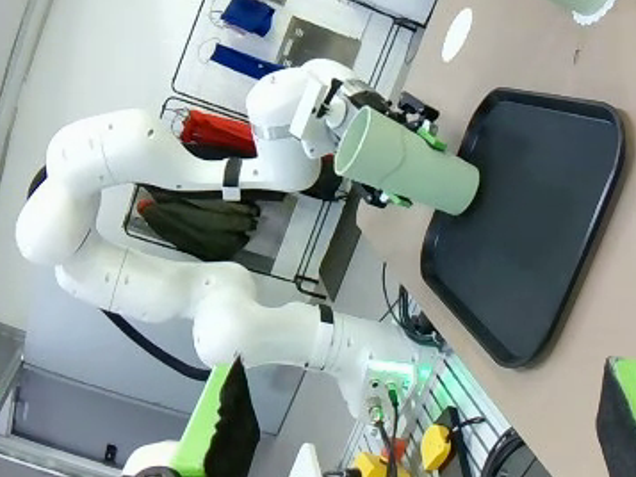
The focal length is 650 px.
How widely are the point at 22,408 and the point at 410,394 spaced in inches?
182.74

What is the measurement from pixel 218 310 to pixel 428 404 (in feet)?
1.221

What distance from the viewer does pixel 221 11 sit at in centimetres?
414.1

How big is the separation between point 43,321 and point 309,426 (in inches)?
75.02

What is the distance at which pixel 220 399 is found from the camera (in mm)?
130

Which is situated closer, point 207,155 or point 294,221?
point 207,155

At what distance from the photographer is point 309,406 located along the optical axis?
406.4 centimetres

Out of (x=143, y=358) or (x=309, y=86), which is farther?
(x=143, y=358)

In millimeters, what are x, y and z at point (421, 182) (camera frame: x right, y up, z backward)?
(118, 64, -732)

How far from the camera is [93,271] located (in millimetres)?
989

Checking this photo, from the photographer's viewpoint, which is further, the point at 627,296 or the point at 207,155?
the point at 207,155

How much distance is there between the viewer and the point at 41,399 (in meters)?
4.755

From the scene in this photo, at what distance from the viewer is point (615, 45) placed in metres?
0.562

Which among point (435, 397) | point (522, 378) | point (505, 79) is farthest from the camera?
point (435, 397)

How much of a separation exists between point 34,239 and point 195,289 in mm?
271

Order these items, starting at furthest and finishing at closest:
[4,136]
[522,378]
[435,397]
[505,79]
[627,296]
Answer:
[4,136] > [435,397] > [505,79] > [522,378] > [627,296]

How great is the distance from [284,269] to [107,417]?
188.3 centimetres

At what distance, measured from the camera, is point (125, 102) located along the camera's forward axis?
4.274m

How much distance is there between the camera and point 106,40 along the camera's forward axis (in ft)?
13.617

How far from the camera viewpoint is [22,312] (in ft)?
15.114

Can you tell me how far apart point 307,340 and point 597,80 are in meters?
0.656

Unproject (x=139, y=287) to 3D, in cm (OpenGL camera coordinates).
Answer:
(-28.7, -7.9, -101.0)

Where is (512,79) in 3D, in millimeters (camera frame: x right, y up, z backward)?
(240, 199, -763)
